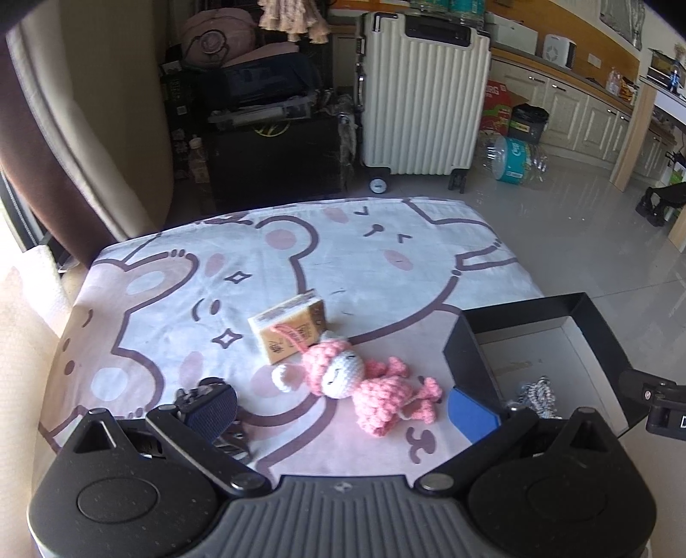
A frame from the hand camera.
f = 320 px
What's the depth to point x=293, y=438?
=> Looks like 11.1 in.
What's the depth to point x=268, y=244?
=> Looks like 18.2 in.
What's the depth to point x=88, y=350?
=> Looks like 13.4 in.
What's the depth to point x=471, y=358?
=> Looks like 11.0 in.
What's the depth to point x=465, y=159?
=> Looks like 33.9 in.
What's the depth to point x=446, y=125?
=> Looks like 30.3 in.
